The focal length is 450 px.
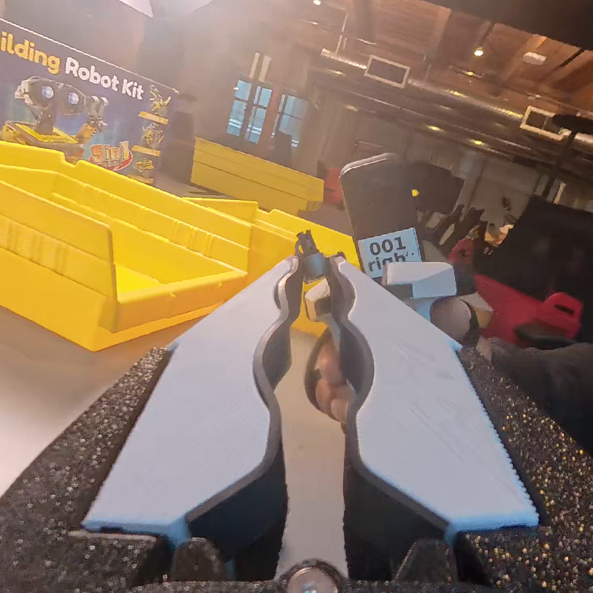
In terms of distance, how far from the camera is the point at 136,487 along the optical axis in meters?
0.069

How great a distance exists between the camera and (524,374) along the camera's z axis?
36.6 cm

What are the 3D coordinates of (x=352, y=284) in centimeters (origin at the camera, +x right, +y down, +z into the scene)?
(1.5, -0.3, 11.9)

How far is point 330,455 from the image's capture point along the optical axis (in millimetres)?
315

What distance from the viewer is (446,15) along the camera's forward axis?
14.853 feet

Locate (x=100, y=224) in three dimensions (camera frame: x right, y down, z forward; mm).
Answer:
(-131, -47, 317)

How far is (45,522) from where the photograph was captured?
6.5cm

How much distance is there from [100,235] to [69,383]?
0.102 metres

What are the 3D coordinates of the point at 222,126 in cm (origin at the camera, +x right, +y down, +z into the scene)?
(-74.8, -174.5, 483.6)

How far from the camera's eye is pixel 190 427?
7.9 centimetres

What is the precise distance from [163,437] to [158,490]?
10 millimetres

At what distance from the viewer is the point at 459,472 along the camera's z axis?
68 millimetres

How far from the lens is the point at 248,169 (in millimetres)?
1047

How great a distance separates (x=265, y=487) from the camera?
0.070 metres
